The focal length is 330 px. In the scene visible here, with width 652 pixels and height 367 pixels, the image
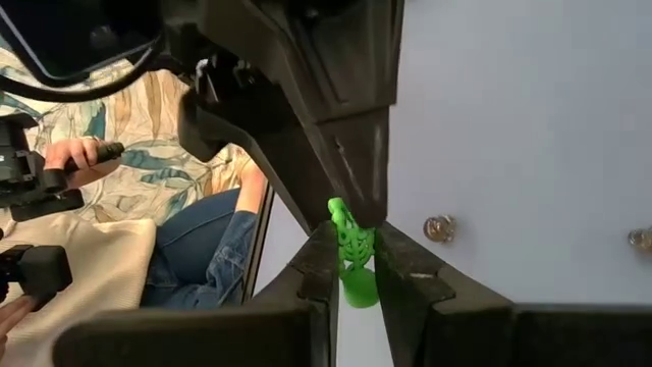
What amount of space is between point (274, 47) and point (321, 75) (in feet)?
0.05

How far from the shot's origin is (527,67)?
0.826ft

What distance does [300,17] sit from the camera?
0.09 meters

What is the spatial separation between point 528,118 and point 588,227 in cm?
8.5

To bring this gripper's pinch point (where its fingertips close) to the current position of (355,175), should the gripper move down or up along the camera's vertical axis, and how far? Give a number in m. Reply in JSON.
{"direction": "up", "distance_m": 0.021}

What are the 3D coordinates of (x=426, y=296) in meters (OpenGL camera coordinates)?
(0.020, -0.021, -0.063)

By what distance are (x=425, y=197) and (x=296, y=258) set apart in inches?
8.23

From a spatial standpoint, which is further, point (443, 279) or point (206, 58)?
point (206, 58)

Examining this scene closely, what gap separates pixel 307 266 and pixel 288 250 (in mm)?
281

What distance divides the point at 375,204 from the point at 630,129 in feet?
0.65

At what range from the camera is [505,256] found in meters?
0.21

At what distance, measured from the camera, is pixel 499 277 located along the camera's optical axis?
0.691ft

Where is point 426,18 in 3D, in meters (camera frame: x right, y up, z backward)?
(0.107, 0.171, -0.345)

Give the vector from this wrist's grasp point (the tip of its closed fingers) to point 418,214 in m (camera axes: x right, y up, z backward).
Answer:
(0.064, -0.006, -0.156)

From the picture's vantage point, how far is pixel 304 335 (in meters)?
0.04

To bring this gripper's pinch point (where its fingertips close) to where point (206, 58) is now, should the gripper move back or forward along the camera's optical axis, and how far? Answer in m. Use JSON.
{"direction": "forward", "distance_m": 0.029}

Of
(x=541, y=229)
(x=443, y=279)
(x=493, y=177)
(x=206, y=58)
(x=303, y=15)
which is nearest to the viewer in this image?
(x=443, y=279)

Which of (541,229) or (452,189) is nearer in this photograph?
(541,229)

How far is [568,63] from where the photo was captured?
0.762 ft

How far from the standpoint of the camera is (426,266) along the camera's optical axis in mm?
72

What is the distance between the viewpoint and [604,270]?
17.9cm

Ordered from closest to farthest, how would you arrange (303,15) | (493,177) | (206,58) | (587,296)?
(303,15)
(206,58)
(587,296)
(493,177)

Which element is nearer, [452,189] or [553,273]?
[553,273]

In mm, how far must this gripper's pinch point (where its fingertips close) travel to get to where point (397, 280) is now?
31

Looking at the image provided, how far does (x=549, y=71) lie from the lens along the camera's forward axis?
239 millimetres

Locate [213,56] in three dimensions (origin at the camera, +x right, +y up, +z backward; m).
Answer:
(-0.046, 0.053, -0.138)

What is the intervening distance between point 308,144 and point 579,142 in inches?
7.20
